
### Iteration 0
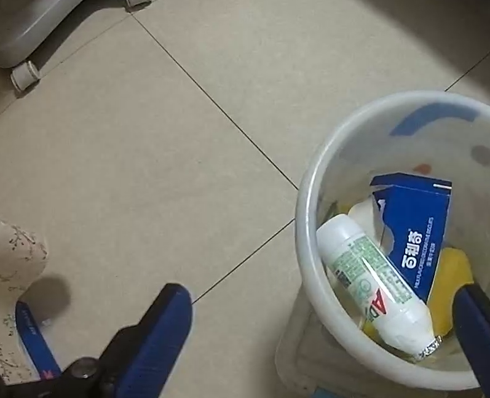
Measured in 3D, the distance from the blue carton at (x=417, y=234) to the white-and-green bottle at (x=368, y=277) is 5.5 centimeters.
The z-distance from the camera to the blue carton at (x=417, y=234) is 25.1 centimeters.
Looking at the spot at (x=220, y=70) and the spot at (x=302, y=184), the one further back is the spot at (x=220, y=70).

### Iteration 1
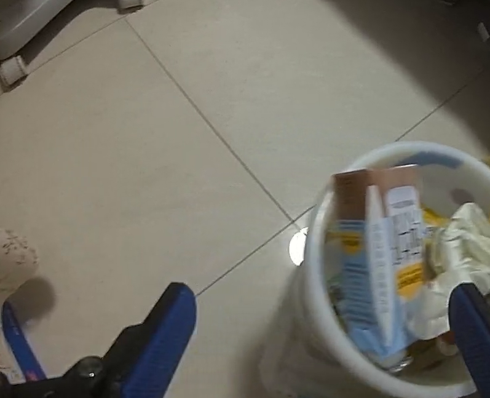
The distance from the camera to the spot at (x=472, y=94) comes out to 65.3 centimeters.
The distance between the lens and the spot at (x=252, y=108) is 63.7 centimeters.
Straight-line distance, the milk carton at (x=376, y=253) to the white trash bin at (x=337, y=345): 5.9 centimeters.
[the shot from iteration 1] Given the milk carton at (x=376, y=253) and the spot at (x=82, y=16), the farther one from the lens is the spot at (x=82, y=16).
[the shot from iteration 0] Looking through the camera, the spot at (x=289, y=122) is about 58.1 centimeters away.
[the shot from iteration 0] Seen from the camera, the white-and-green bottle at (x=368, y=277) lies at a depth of 23.1 centimeters.
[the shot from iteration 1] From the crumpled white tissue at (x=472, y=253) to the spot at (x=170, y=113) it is 54.5 centimeters.
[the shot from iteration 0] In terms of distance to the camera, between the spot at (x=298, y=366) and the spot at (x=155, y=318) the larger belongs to the spot at (x=298, y=366).
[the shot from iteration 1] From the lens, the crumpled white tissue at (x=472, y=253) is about 19.7 centimeters away.
